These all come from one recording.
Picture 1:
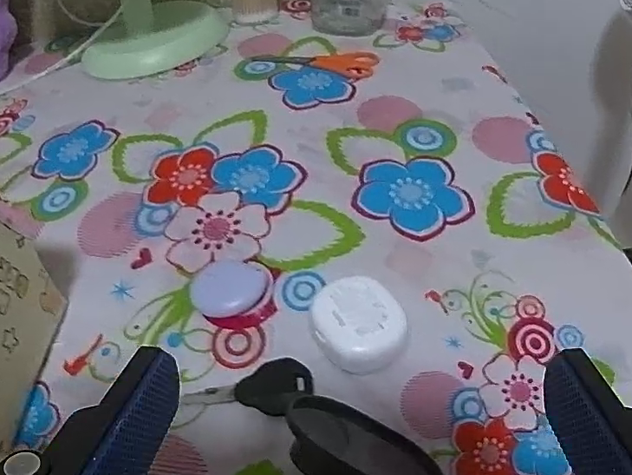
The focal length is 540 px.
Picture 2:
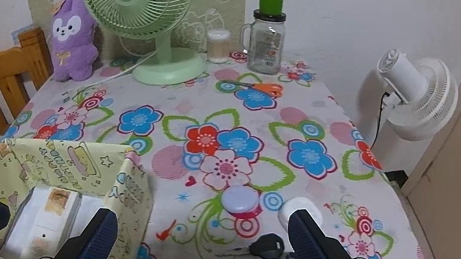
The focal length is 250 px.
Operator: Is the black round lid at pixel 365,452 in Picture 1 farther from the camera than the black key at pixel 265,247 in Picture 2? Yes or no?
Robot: no
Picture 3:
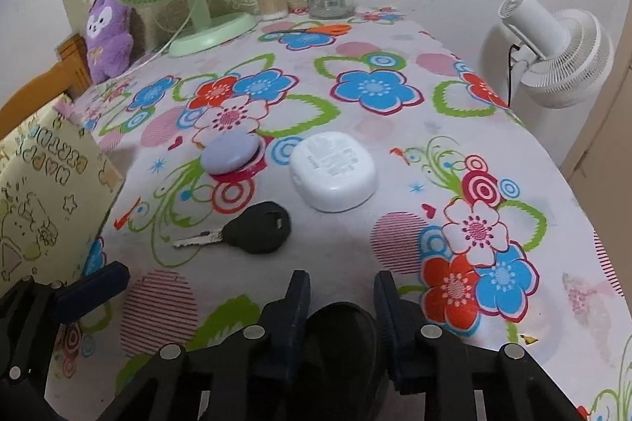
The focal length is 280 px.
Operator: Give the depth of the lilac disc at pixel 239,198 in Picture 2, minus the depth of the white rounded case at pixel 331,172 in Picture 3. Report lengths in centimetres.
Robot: 15
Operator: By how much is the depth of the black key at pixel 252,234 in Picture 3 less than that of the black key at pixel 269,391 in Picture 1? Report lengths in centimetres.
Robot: 11
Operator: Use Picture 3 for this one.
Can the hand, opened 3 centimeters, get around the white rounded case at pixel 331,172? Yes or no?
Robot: no
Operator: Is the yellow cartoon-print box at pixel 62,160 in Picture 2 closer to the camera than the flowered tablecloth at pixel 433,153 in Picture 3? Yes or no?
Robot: no
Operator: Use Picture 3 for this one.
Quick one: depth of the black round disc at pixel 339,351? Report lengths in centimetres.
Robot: 10
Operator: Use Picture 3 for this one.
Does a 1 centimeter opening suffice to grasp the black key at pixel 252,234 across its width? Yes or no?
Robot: no
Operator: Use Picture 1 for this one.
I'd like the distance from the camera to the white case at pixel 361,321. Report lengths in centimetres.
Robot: 26
